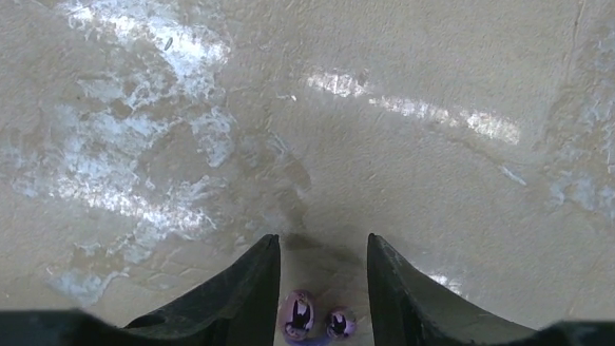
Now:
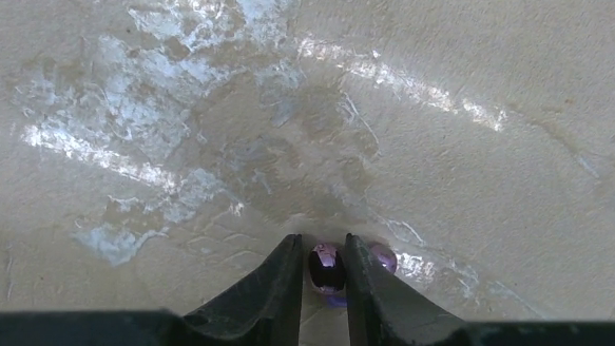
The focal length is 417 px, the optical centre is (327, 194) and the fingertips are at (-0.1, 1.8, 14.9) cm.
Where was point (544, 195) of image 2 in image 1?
[476, 207]
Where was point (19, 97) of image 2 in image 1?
out of view
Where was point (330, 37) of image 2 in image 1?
[253, 84]
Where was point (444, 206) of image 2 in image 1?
[380, 226]
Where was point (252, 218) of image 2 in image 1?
[203, 253]
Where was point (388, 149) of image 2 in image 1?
[319, 178]
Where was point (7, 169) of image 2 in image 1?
out of view
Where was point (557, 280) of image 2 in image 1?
[502, 288]
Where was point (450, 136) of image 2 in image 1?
[376, 161]
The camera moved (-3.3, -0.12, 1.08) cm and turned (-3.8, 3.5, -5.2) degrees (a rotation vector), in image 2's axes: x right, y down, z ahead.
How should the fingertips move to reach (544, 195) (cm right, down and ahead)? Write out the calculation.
Same point in image 1: (476, 207)
Lens distortion: small
Corrected for the turn = (476, 207) rotated by (3.8, -3.5, 5.2) degrees = (447, 191)
Disparity in x = 447 - 544 = -97 px
Pixels from centre = 447 - 327 = 120 px
Depth = (focal length · move right - pixels from centre · move ahead) / disparity = (417 · (-3.3) - 120 · 1.08) / (-97) = (-1376.1 - 129.6) / (-97) = -1505.7 / (-97) = 15.5 cm
Right of the camera = (x - centre x) · depth / focal length = (544 - 327) · 15.5 / 417 = 8.1 cm
Down from the camera = (y - centre y) · depth / focal length = (195 - 194) · 15.5 / 417 = 0.0 cm
Offset = (right, down, depth) - fingertips = (8.1, 0.0, 15.5) - (-0.1, 1.8, 14.9) = (8.2, -1.8, 0.6) cm
If I closed now, would that point be between the fingertips? no
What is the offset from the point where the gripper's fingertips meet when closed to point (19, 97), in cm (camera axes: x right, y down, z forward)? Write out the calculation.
Same point in image 1: out of view, so can't triangulate
Depth by eye ≈ 13.7 cm
Right of the camera ≈ -10.3 cm
Down from the camera ≈ -3.2 cm
Offset = (right, down, depth) - fingertips = (-10.3, -3.2, 13.7) - (-0.1, 1.8, 14.9) = (-10.2, -5.0, -1.2) cm
If I closed now, would that point be between the fingertips? no
